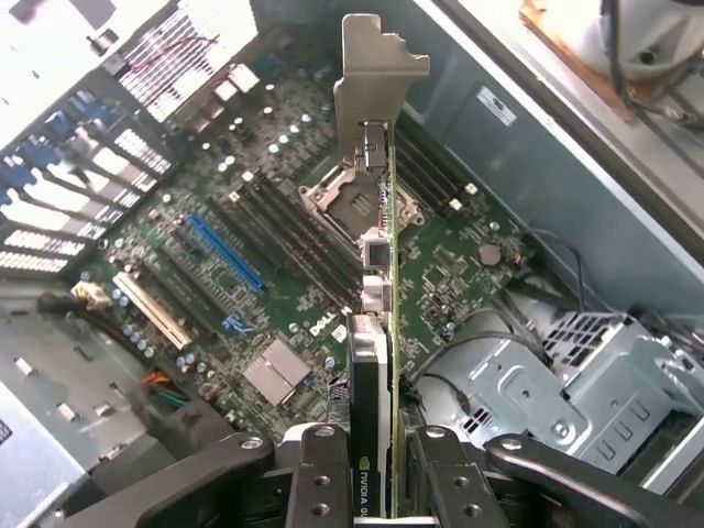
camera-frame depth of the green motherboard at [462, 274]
39.5 cm

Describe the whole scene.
A black gripper holds an upright expansion card with a metal bracket above the inside of an open computer case. Below it is a green circuit board with rows of slots, a blue slot and a processor socket. Grey metal case walls, cables and a metal drive cage surround the board.

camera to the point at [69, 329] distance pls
33.6 cm

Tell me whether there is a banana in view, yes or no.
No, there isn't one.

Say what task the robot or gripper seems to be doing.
Installing or removing a graphics card

